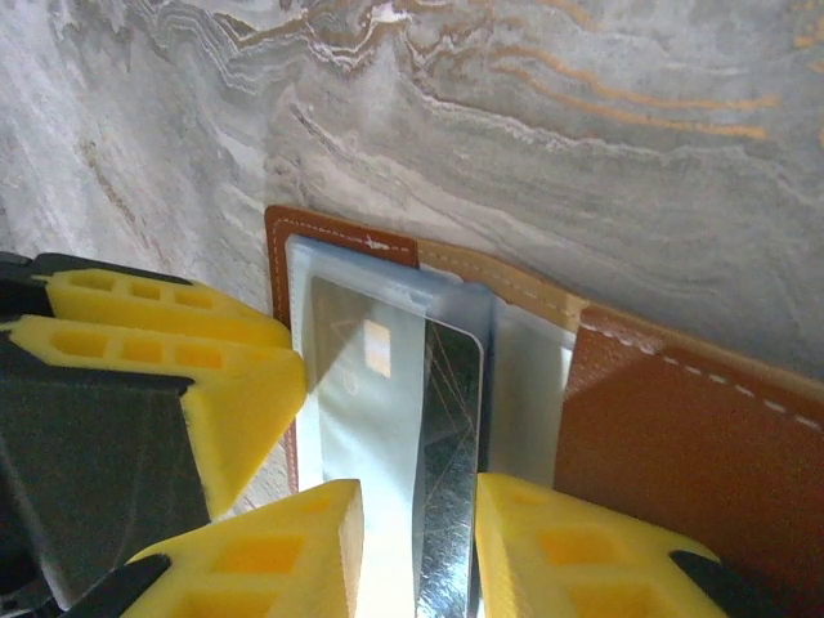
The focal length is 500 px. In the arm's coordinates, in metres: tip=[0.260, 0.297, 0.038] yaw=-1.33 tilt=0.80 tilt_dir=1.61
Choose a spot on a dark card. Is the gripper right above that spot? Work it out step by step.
Dark card: pixel (451, 425)
Going straight down, the gripper lands at: (457, 475)
Gap right in the image ≈ -0.002 m
Gap up in the image ≈ 0.011 m
Image right, in the arm's axes = (cos(yaw), sin(yaw)) = (cos(-1.33), sin(-1.33)) = (0.238, -0.971)
Image up, in the arm's axes = (-sin(yaw), cos(yaw)) = (0.971, 0.238)
Move = gap right · image right + gap up · image up = -0.002 · (0.238, -0.971) + 0.011 · (0.971, 0.238) = (0.010, 0.005) m
Goal = tip + move = (0.260, 0.297) + (0.010, 0.005) = (0.270, 0.302) m
Distance to move = √(0.010² + 0.005²) = 0.011 m
Lined up (within 0.02 m)? 0.011 < 0.02, so yes
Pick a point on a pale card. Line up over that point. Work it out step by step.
Pale card: pixel (367, 386)
Going straight down, the gripper lands at: (457, 475)
Gap right in the image ≈ -0.027 m
Gap up in the image ≈ 0.011 m
Image right, in the arm's axes = (cos(yaw), sin(yaw)) = (cos(-1.33), sin(-1.33)) = (0.238, -0.971)
Image up, in the arm's axes = (-sin(yaw), cos(yaw)) = (0.971, 0.238)
Move = gap right · image right + gap up · image up = -0.027 · (0.238, -0.971) + 0.011 · (0.971, 0.238) = (0.004, 0.029) m
Goal = tip + move = (0.260, 0.297) + (0.004, 0.029) = (0.264, 0.326) m
Distance to move = √(0.004² + 0.029²) = 0.029 m
Lined up to begin with (within 0.02 m)? 0.029 ≥ 0.02, so no
